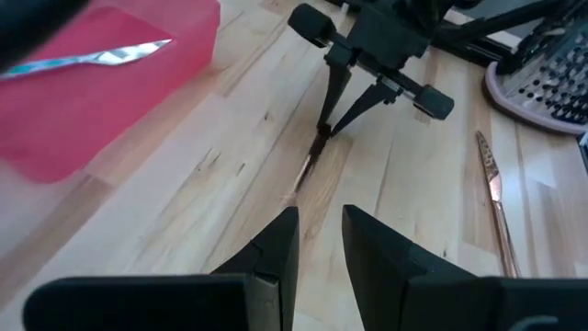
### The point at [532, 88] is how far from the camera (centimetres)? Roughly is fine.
That's 41 centimetres.

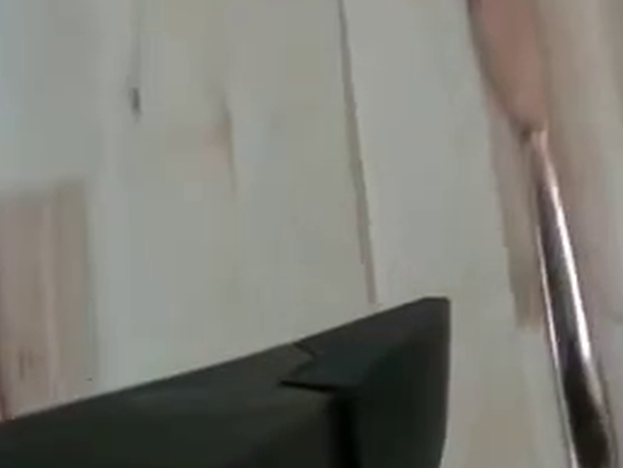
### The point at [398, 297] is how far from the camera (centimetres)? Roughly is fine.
That's 25 centimetres.

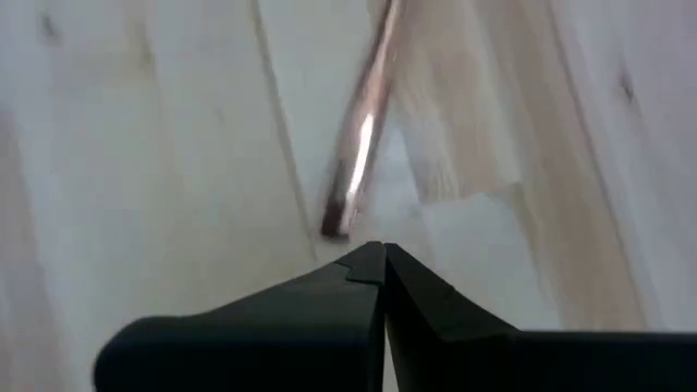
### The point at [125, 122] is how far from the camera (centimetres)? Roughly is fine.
That's 13 centimetres.

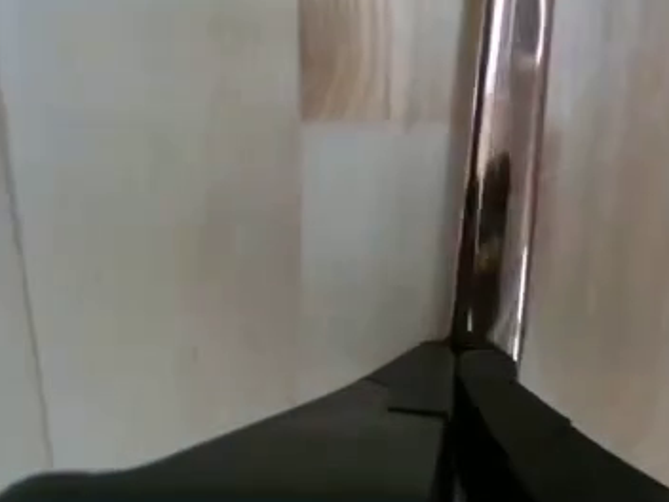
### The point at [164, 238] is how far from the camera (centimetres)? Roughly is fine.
That's 10 centimetres.

